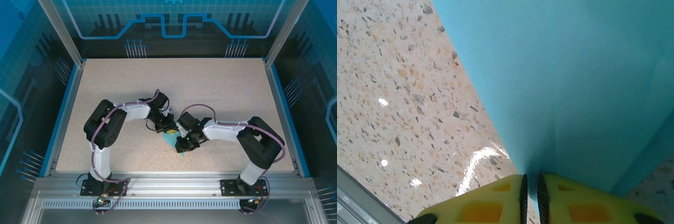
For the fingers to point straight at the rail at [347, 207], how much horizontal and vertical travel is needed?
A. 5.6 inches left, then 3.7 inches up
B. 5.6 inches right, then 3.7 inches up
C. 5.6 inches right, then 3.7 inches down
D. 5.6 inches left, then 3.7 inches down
D
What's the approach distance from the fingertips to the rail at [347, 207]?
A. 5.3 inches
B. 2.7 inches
B
